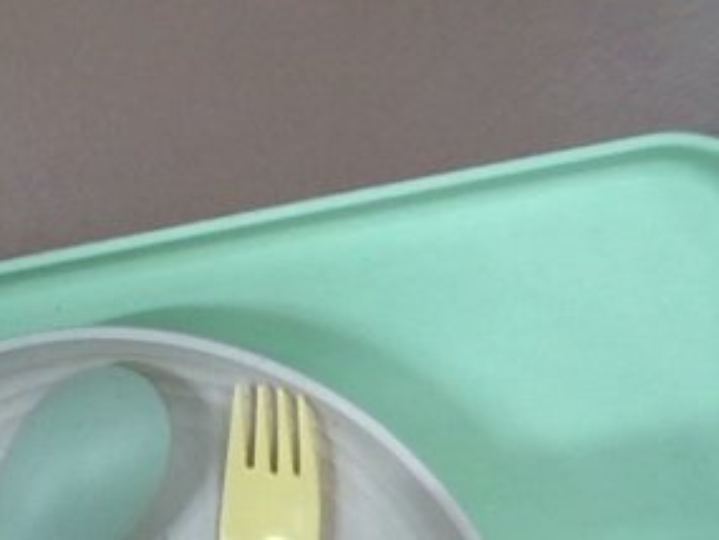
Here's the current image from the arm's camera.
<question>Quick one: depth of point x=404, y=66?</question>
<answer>24.4 cm</answer>
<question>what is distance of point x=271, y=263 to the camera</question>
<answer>24.6 cm</answer>
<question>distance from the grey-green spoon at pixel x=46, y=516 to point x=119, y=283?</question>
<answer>6.1 cm</answer>
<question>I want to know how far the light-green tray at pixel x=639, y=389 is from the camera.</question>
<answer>24.0 cm</answer>
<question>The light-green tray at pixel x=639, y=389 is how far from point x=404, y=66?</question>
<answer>9.8 cm</answer>
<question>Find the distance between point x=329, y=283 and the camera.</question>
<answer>24.5 cm</answer>
